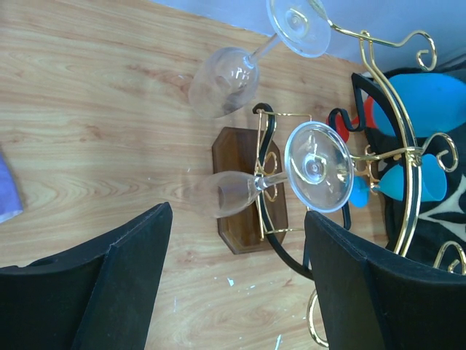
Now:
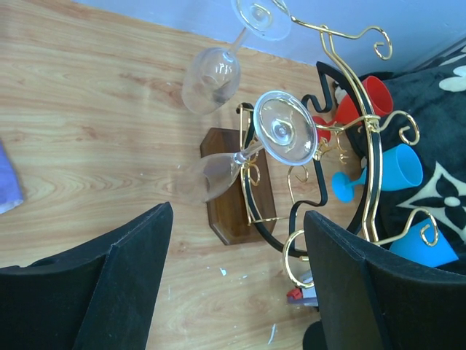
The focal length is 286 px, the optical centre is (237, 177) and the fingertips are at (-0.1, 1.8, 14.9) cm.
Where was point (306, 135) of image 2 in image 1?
[341, 174]
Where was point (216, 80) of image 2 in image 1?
[231, 83]
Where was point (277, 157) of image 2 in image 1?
[303, 199]
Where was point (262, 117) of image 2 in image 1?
[294, 150]
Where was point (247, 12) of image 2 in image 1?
[283, 18]
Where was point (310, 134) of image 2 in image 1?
[345, 172]
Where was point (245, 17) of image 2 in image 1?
[278, 23]
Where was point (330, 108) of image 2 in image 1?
[363, 126]
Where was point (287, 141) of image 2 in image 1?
[318, 180]
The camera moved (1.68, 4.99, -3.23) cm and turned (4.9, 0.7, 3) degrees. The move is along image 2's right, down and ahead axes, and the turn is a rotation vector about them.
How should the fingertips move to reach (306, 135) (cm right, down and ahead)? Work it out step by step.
In image 1: (341, 174)
Lens distortion: small
Corrected for the turn = (341, 174) rotated by (-4.9, -0.7, -3) degrees = (338, 193)
Shift in y = 193 - 135 = 58 px
Pixels from centre = 193 - 177 = 16 px
Depth = (focal length * move down - pixels from centre * move ahead) / shift = (286 * 4.99 - 16 * (-3.23)) / 58 = (1427.14 - (-51.68)) / 58 = 1478.82 / 58 = 25.5 cm
Right of the camera = (x - centre x) * depth / focal length = (306 - 237) * 25.5 / 286 = 6.2 cm
Down from the camera = (y - centre y) * depth / focal length = (135 - 177) * 25.5 / 286 = -3.7 cm
From the fingertips = (right, down, depth) - fingertips = (6.2, -3.7, 25.5) - (-0.1, 1.8, 14.9) = (6.3, -5.5, 10.6) cm
Would the fingertips close on that exact spot? no
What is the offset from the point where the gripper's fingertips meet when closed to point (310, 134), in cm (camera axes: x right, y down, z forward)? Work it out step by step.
In image 1: (345, 172)
Lens distortion: small
Corrected for the turn = (345, 172) rotated by (-4.9, -0.7, -3) degrees = (341, 191)
Shift in y = 191 - 134 = 57 px
Pixels from centre = 191 - 177 = 14 px
Depth = (focal length * move down - pixels from centre * move ahead) / shift = (286 * 4.99 - 14 * (-3.23)) / 57 = (1427.14 - (-45.22)) / 57 = 1472.36 / 57 = 25.8 cm
Right of the camera = (x - centre x) * depth / focal length = (310 - 237) * 25.8 / 286 = 6.6 cm
Down from the camera = (y - centre y) * depth / focal length = (134 - 177) * 25.8 / 286 = -3.9 cm
From the fingertips = (right, down, depth) - fingertips = (6.6, -3.9, 25.8) - (-0.1, 1.8, 14.9) = (6.7, -5.7, 10.9) cm
Would the fingertips close on that exact spot? no
